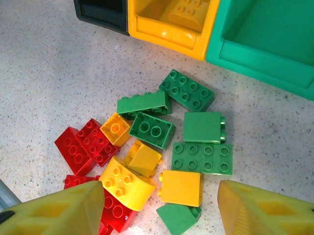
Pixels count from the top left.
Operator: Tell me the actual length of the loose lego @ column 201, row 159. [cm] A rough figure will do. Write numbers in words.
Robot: Six centimetres.
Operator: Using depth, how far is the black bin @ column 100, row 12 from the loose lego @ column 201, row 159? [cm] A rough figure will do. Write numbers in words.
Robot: Twenty-six centimetres.
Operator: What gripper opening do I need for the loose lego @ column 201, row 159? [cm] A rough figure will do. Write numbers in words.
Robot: Three centimetres.
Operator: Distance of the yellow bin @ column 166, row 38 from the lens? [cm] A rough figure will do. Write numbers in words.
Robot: Twenty-four centimetres.
